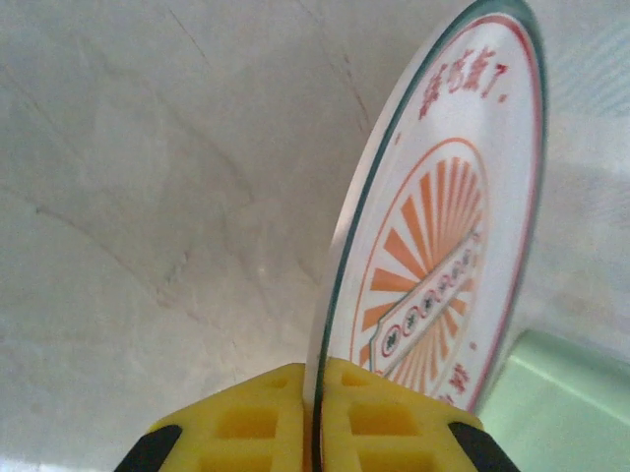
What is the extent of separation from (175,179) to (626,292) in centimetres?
42.4

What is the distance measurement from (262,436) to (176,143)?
0.229 ft

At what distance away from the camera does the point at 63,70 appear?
0.079 metres

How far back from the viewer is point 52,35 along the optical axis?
7.7 cm

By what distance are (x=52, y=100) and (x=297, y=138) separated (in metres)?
0.061

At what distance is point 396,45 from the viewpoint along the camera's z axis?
0.418 ft

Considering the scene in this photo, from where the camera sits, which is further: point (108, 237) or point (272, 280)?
point (272, 280)

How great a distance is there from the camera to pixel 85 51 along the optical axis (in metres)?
0.081

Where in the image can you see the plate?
(443, 246)

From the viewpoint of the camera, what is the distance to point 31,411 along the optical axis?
0.093 metres

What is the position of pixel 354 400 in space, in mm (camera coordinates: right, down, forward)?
(8, 30, 70)

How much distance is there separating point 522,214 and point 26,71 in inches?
7.87

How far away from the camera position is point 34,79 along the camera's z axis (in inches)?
3.03

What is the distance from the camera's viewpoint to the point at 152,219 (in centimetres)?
9.7

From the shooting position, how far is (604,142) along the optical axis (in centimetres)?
24.3

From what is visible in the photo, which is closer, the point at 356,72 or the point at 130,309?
the point at 130,309

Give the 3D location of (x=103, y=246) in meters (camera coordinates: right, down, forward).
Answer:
(-0.050, 0.002, 0.093)
